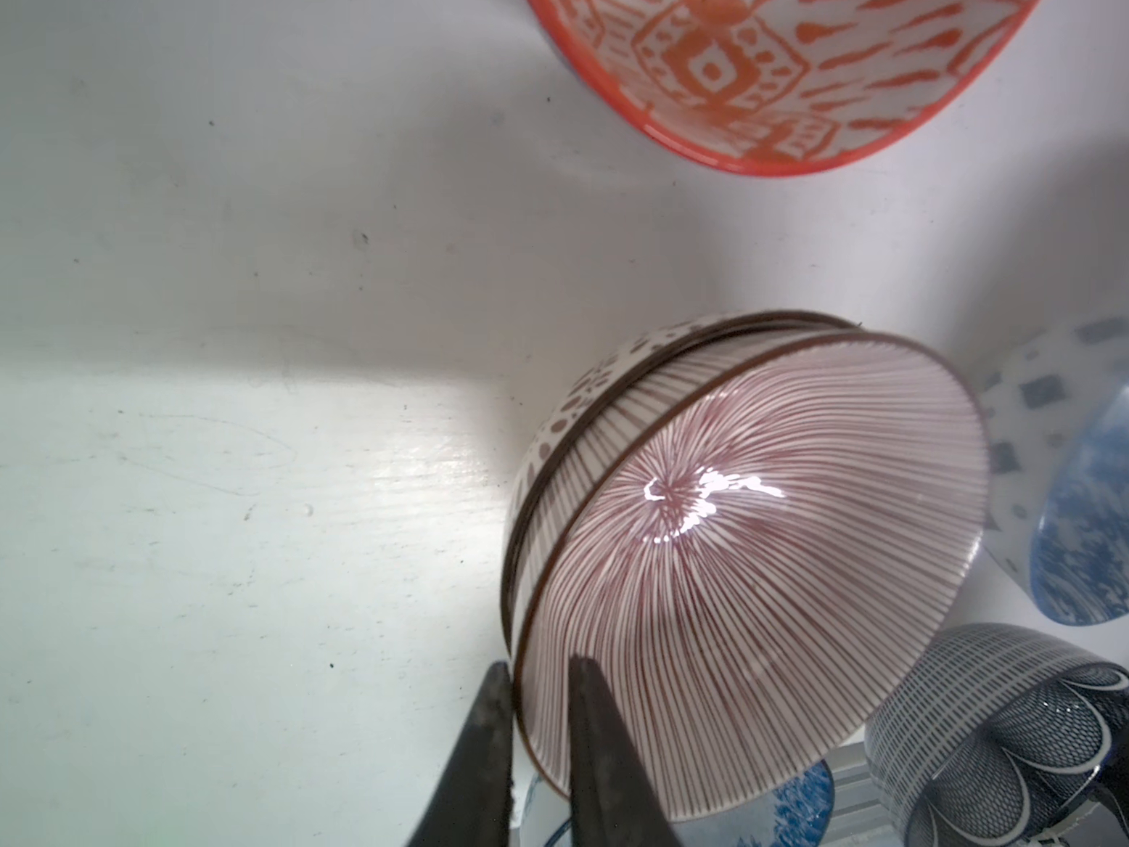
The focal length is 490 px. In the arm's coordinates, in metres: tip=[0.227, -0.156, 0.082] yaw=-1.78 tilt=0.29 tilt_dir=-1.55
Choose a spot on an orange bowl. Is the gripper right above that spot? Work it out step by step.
Orange bowl: pixel (776, 74)
Spot straight below the gripper: (485, 482)
Gap right in the image ≈ 0.069 m
Gap up in the image ≈ 0.106 m
Image right, in the arm's axes = (cos(yaw), sin(yaw)) = (cos(-1.78), sin(-1.78)) = (-0.208, -0.978)
Image up, in the arm's axes = (-sin(yaw), cos(yaw)) = (0.978, -0.208)
Move = gap right × image right + gap up × image up = 0.069 × (-0.208, -0.978) + 0.106 × (0.978, -0.208) = (0.089, -0.090) m
Target = tip + move = (0.227, -0.156) + (0.089, -0.090) = (0.316, -0.246) m
Distance to move = √(0.089² + (-0.090)²) = 0.127 m
Lined up (within 0.02 m)? 0.127 ≥ 0.02, so no
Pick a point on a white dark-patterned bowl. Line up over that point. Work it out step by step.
White dark-patterned bowl: pixel (747, 536)
Spot straight below the gripper: (485, 482)
Gap right in the image ≈ 0.073 m
Gap up in the image ≈ -0.008 m
Image right, in the arm's axes = (cos(yaw), sin(yaw)) = (cos(-1.78), sin(-1.78)) = (-0.208, -0.978)
Image up, in the arm's axes = (-sin(yaw), cos(yaw)) = (0.978, -0.208)
Move = gap right × image right + gap up × image up = 0.073 × (-0.208, -0.978) + (-0.008) × (0.978, -0.208) = (-0.023, -0.070) m
Target = tip + move = (0.227, -0.156) + (-0.023, -0.070) = (0.204, -0.226) m
Distance to move = √((-0.023)² + (-0.070)²) = 0.074 m
Lined up to begin with (within 0.02 m)? 0.074 ≥ 0.02, so no
